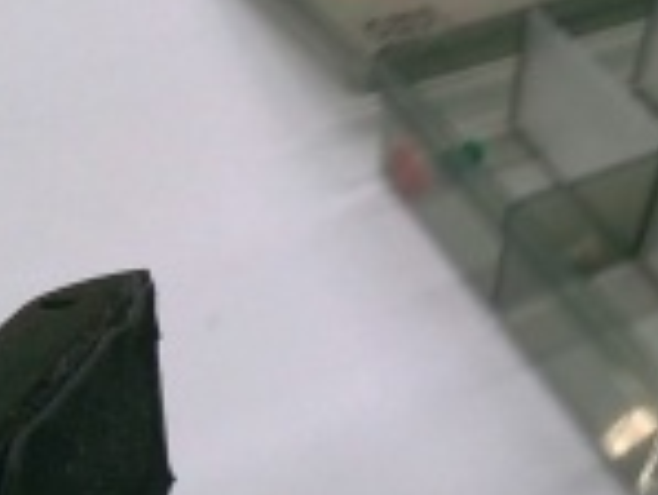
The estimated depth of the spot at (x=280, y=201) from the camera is 0.275 m.
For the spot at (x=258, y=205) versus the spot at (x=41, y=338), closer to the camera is the spot at (x=41, y=338).
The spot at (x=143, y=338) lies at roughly 0.095 m from the camera.
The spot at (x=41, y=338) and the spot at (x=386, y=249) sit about 0.177 m from each other.
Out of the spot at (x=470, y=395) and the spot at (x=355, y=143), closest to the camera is the spot at (x=470, y=395).
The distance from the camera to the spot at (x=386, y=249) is 0.261 m.
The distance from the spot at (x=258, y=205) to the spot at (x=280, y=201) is 0.006 m.
